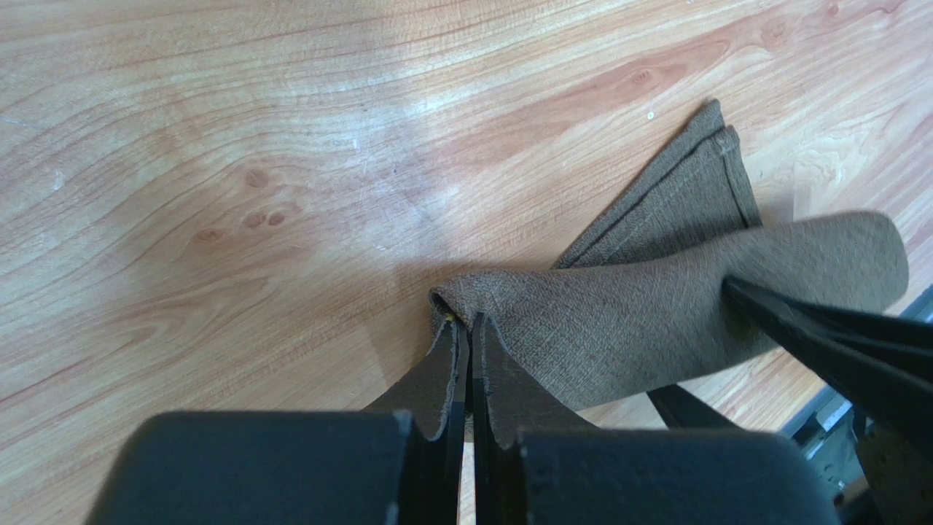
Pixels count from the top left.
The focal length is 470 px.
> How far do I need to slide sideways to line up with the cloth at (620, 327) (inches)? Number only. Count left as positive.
-2.2
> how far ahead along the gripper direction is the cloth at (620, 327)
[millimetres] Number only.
14
